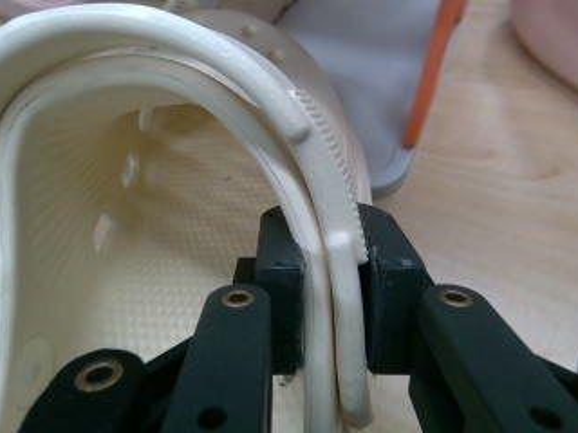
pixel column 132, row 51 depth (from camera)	3.3 inches
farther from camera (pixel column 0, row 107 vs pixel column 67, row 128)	pixel column 67, row 128
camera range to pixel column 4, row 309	3.8 inches
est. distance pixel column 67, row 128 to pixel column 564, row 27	10.0 inches
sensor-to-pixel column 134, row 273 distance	7.2 inches
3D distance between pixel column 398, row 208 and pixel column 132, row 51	6.4 inches
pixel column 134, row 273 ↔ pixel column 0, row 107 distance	4.2 inches
